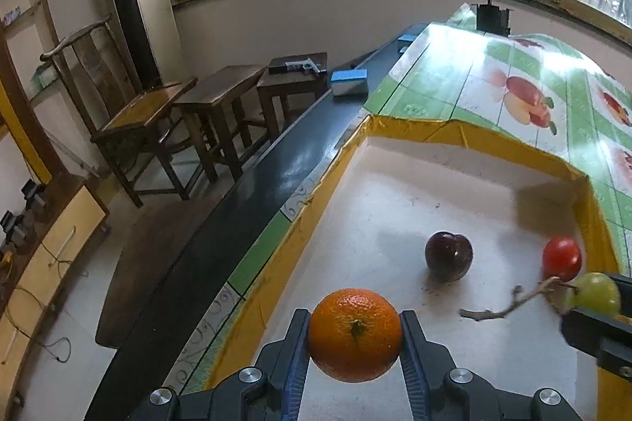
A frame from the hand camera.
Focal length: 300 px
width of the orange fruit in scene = 3cm.
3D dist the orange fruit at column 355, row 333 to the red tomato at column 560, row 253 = 15cm.
